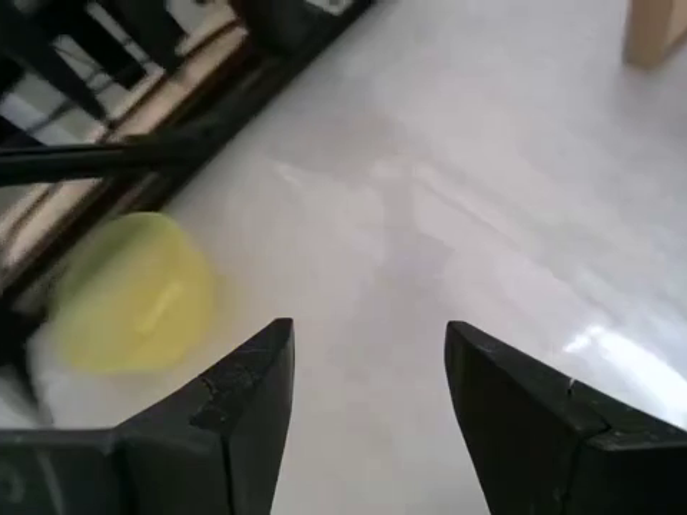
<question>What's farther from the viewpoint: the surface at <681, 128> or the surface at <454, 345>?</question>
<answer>The surface at <681, 128></answer>
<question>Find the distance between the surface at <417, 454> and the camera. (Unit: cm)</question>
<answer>About 23.5 centimetres</answer>
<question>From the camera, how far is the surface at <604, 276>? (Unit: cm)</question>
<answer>About 23.7 centimetres</answer>
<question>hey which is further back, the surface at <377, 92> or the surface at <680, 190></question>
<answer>The surface at <377, 92></answer>
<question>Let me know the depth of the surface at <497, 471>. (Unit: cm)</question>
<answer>About 8.1 centimetres</answer>
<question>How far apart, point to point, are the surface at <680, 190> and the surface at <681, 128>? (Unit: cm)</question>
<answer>About 3.9 centimetres</answer>
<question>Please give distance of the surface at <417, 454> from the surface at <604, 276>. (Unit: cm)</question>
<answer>About 13.0 centimetres</answer>
